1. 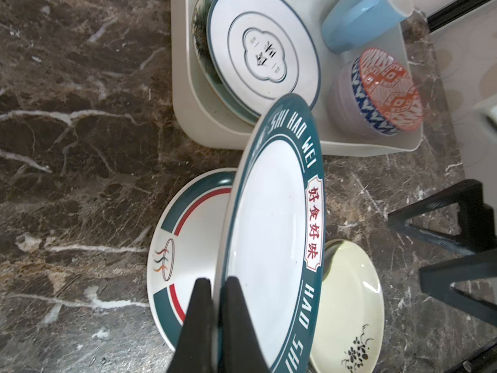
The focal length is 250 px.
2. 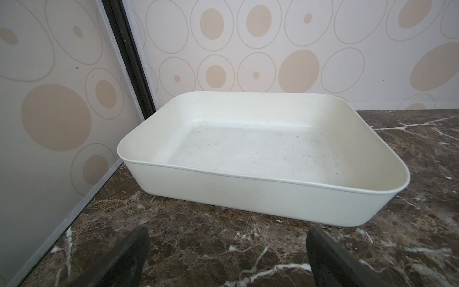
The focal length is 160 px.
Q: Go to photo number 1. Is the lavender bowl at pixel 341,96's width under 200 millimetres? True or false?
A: true
